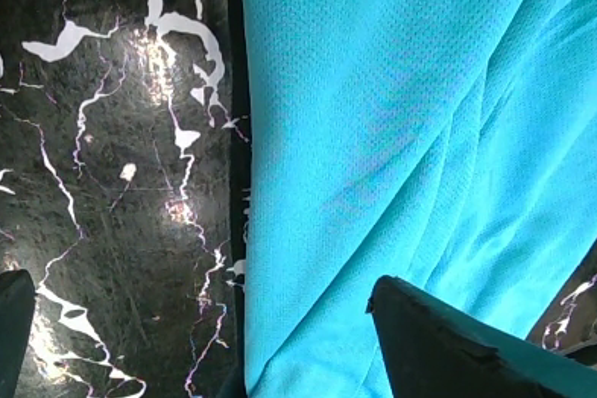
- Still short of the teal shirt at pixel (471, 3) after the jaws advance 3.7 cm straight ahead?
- Yep
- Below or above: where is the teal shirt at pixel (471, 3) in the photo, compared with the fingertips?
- Above
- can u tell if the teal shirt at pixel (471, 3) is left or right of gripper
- Right
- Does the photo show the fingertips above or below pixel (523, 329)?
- Above
